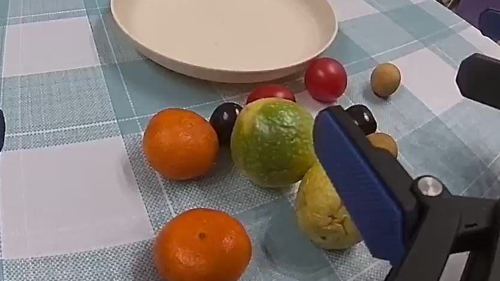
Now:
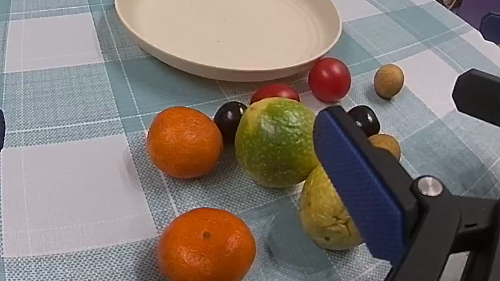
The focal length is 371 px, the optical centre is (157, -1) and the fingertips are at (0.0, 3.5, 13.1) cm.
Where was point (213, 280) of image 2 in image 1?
[209, 280]
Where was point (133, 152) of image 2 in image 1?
[130, 154]
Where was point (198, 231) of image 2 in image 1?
[193, 232]
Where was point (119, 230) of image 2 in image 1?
[117, 231]
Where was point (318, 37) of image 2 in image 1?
[314, 37]
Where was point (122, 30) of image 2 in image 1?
[118, 34]
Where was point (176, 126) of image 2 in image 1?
[171, 128]
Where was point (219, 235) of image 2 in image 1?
[215, 235]
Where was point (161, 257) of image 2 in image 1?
[158, 258]
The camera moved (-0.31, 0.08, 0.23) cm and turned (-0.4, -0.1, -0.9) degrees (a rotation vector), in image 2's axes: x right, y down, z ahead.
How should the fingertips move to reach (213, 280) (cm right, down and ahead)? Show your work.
Match in image 1: (209, 280)
Lens distortion: too large to triangulate
Depth ≈ 11.4 cm
Right of the camera ≈ 2.2 cm
Down from the camera ≈ 11.1 cm
From the fingertips = (right, down, depth) − fingertips = (2.2, 11.1, 11.4) − (0.0, 3.5, 13.1) = (2.2, 7.6, -1.7) cm
Would the fingertips close on that exact spot? no
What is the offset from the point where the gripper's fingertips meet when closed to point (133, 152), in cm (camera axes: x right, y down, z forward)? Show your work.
Match in image 1: (130, 154)
Lens distortion: too large to triangulate
Depth ≈ 20.3 cm
Right of the camera ≈ -1.4 cm
Down from the camera ≈ 8.9 cm
From the fingertips = (right, down, depth) − fingertips = (-1.4, 8.9, 20.3) − (0.0, 3.5, 13.1) = (-1.4, 5.4, 7.2) cm
Would the fingertips close on that exact spot? no
